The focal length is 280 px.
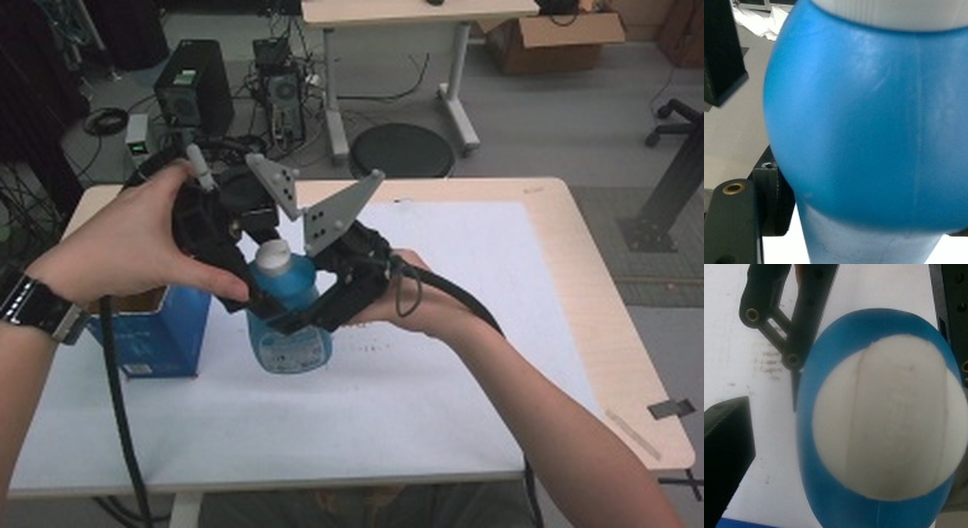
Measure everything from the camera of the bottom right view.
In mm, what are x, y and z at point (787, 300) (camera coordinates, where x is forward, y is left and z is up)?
(375, 66, 130)

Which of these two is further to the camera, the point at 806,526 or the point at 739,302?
the point at 739,302

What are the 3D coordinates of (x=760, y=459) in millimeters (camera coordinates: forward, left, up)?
(362, 99, -83)

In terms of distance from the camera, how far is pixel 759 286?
0.086 m

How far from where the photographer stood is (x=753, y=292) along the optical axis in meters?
0.087

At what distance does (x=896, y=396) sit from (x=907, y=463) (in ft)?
0.043

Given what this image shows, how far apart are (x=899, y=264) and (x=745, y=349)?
0.237 metres

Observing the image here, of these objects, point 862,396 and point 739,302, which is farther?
point 739,302

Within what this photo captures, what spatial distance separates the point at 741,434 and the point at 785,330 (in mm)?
43

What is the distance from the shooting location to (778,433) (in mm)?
363

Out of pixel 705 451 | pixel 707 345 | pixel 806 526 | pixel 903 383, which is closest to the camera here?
pixel 903 383

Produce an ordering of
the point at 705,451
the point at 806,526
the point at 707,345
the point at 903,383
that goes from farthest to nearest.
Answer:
1. the point at 707,345
2. the point at 806,526
3. the point at 705,451
4. the point at 903,383

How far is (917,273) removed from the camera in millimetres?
368

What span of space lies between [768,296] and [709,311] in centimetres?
34.3

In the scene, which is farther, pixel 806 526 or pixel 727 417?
pixel 806 526

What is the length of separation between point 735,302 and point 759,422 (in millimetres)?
168

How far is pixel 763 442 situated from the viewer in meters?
0.363

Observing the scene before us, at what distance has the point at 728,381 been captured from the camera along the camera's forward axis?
37.3 cm

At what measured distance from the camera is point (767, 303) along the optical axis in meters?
0.088

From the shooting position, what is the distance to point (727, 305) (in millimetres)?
382

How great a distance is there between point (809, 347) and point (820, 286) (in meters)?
0.020

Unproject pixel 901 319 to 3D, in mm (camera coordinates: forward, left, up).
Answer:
(82, -19, 23)

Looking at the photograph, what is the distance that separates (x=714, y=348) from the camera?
378mm
